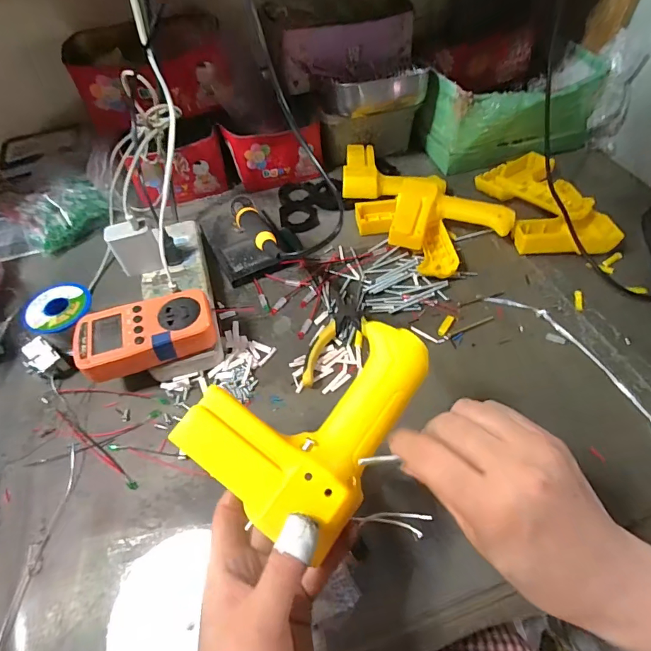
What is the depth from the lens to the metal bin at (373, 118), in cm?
62.8
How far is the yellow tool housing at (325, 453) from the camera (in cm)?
26.5
